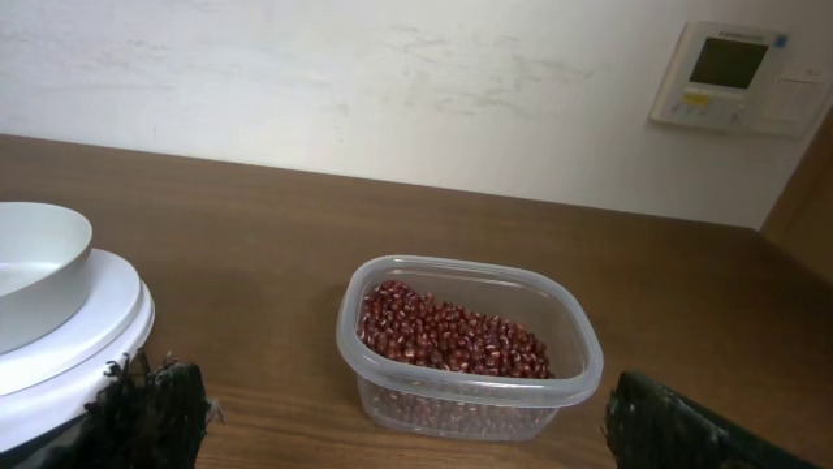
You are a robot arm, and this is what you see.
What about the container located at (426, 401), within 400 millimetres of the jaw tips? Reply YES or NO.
YES.
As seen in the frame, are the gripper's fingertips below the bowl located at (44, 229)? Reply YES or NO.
YES.
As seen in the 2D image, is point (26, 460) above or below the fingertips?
In the 2D image, point (26, 460) is below the fingertips.
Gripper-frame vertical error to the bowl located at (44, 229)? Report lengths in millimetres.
Move 49 millimetres down.
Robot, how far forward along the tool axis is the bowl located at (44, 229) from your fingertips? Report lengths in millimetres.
Estimated 195 millimetres.
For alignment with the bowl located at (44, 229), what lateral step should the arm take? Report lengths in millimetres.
Approximately 260 millimetres left.
